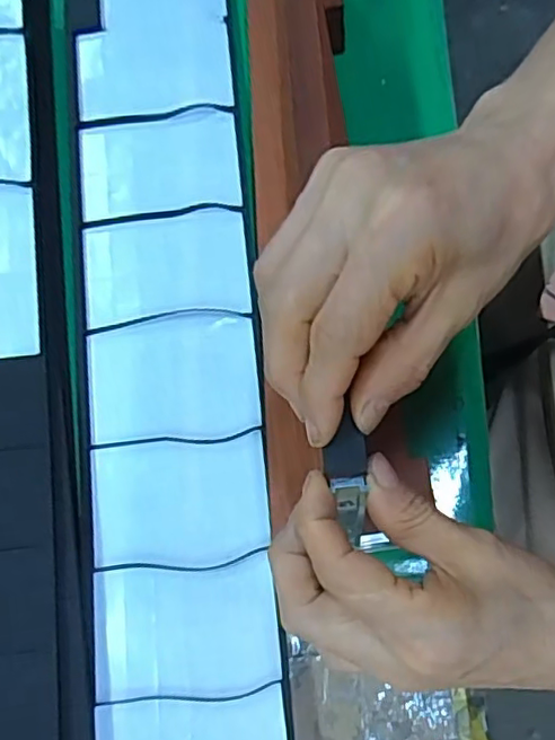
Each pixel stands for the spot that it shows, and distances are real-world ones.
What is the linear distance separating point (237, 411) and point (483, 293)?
6.55 inches

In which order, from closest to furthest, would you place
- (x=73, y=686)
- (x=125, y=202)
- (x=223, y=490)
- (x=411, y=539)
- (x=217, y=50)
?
1. (x=411, y=539)
2. (x=73, y=686)
3. (x=223, y=490)
4. (x=125, y=202)
5. (x=217, y=50)

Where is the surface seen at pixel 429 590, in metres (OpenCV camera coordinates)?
(0.048, 0.070, 0.196)

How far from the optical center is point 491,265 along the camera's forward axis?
0.22 metres

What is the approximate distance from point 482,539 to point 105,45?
37.8 centimetres

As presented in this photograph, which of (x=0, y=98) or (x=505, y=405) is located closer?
(x=0, y=98)

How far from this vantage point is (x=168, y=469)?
348 mm

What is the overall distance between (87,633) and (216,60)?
33.2cm

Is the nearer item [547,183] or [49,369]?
[547,183]

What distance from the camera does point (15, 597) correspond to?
30.9 cm

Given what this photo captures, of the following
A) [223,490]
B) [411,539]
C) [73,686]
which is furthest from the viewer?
[223,490]

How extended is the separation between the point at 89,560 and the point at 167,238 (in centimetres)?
18.2

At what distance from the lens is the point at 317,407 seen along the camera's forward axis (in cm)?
21.7

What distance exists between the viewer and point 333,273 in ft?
0.71

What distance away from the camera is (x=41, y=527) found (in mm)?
321

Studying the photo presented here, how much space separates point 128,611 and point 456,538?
18.0 centimetres

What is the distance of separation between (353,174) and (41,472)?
0.21 metres

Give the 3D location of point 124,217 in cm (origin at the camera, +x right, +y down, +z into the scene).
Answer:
(-8.1, -7.6, 40.3)

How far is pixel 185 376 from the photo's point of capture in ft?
1.20

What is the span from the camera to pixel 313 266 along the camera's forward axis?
0.21m

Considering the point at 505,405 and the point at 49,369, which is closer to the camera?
the point at 49,369

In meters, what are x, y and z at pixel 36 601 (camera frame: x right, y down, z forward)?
(-0.113, 0.111, 0.308)

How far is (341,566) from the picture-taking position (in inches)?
8.00
